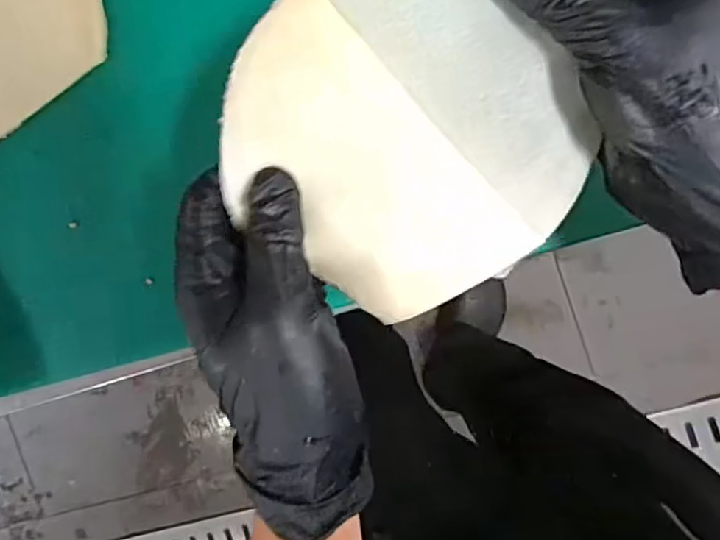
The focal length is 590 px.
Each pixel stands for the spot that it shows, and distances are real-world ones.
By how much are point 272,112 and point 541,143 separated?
4.54 inches

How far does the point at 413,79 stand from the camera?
26.5cm

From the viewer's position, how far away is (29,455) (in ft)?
4.299

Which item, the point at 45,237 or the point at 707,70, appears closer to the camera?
the point at 707,70

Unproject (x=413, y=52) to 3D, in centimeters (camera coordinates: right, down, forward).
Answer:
(2.3, -9.8, 26.4)

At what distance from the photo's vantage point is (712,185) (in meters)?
0.236

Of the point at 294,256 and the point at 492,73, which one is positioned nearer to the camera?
the point at 294,256

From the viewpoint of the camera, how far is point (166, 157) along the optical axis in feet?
1.043

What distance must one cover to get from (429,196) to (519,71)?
67 millimetres

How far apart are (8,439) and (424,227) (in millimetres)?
1399

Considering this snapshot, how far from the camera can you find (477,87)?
26.7 centimetres

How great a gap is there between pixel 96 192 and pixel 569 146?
247mm

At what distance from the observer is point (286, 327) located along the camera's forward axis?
0.712ft

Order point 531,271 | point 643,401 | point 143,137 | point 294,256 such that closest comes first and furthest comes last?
point 294,256, point 143,137, point 643,401, point 531,271

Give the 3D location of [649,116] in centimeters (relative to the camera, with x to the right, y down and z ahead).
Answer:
(10.4, -5.8, 23.7)

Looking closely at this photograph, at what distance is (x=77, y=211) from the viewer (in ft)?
1.063

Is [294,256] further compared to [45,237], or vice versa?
[45,237]

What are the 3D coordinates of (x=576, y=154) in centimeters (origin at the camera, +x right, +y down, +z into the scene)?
(8.9, -5.1, 26.8)

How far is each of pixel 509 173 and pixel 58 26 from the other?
25.1cm

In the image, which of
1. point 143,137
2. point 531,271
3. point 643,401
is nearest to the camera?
point 143,137

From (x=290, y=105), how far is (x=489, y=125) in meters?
0.088

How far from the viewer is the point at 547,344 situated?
126.9 centimetres

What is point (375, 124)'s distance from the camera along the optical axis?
0.857ft
